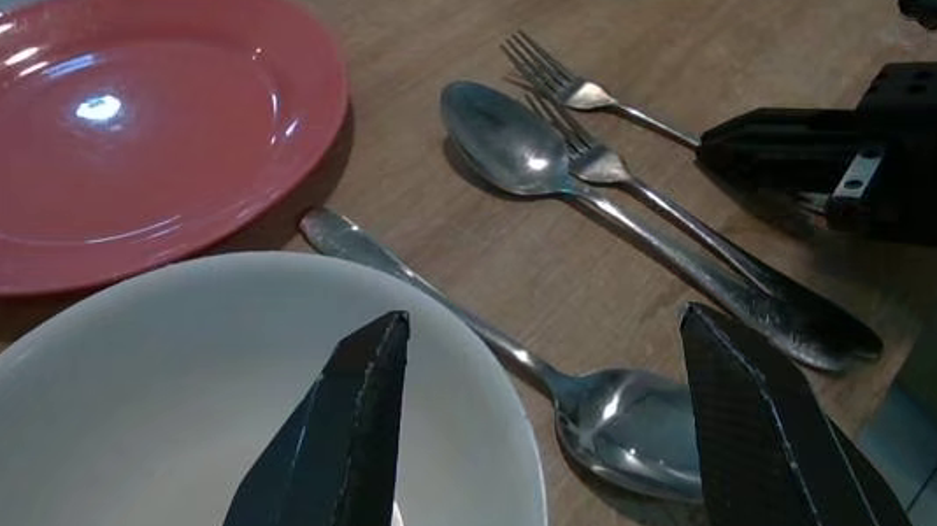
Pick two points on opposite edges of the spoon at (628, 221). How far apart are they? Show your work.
Actual size ≈ 18.3 cm
Edges: (440, 101), (849, 363)
Size in pixels = √((849 − 440)² + (363 − 101)²) = 486 px
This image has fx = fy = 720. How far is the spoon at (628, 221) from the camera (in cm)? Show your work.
Depth = focal length × actual size / size in pixels = 720 × 18.3 / 486 = 27.1 cm
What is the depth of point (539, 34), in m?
0.357
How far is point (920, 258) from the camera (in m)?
0.269
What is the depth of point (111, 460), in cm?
19.4
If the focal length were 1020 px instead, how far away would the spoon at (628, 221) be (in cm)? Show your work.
Depth = focal length × actual size / size in pixels = 1020 × 18.3 / 486 = 38.4 cm
